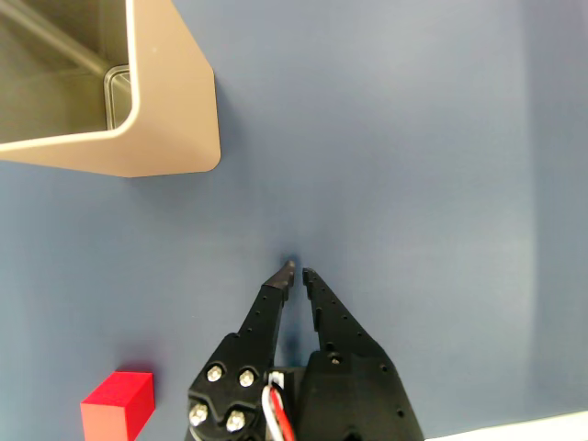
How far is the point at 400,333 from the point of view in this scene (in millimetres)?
159

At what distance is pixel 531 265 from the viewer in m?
0.16

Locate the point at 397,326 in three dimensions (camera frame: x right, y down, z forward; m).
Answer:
(0.077, 0.075, 0.159)

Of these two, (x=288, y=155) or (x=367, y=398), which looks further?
(x=288, y=155)

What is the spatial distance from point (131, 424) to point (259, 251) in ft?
0.43

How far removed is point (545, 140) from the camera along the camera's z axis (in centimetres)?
15.4

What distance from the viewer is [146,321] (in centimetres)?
16.3

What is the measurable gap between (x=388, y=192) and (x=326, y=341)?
110mm

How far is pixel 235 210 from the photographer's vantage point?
0.16 metres

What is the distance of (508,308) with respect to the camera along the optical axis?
15.7 cm

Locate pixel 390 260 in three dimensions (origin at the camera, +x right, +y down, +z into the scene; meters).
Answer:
(0.072, 0.028, 0.158)

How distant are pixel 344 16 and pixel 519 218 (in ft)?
0.61

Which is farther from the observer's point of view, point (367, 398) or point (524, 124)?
point (524, 124)

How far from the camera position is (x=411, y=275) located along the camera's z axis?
15.8 centimetres

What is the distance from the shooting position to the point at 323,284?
124mm

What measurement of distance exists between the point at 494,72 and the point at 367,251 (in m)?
0.15

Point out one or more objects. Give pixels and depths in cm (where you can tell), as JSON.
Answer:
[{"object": "cube", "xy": [118, 404], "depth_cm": 13.5}, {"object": "tin", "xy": [175, 110]}]
